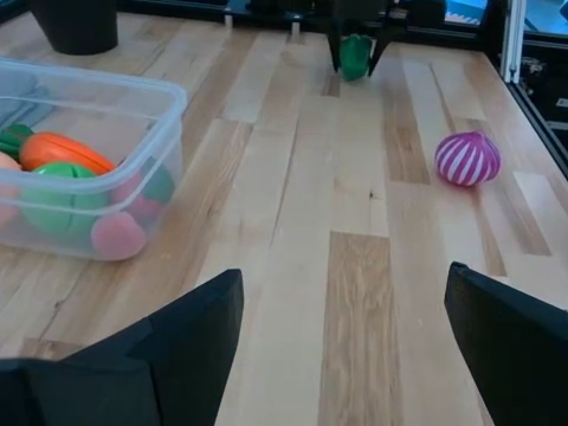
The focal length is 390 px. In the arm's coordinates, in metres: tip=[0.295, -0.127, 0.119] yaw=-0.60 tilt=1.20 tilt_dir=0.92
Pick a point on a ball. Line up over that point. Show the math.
Ball: pixel (466, 155)
Where the gripper would land: below the image
Offset right in the image ≈ 0.141 m
Offset up in the image ≈ 0.217 m
Image right, in the arm's axes = (cos(yaw), sin(yaw)) = (cos(-0.60), sin(-0.60)) = (0.825, -0.565)
Image up, in the arm's axes = (-sin(yaw), cos(yaw)) = (0.565, 0.825)
Move = offset right × image right + offset up × image up = 0.141 × (0.825, -0.565) + 0.217 × (0.565, 0.825) = (0.239, 0.099) m
Target = tip + move = (0.295, -0.127) + (0.239, 0.099) = (0.534, -0.028) m
Distance to move = √(0.239² + 0.099²) = 0.259 m
Already lined up (within 0.02 m)? 0.259 ≥ 0.02, so no
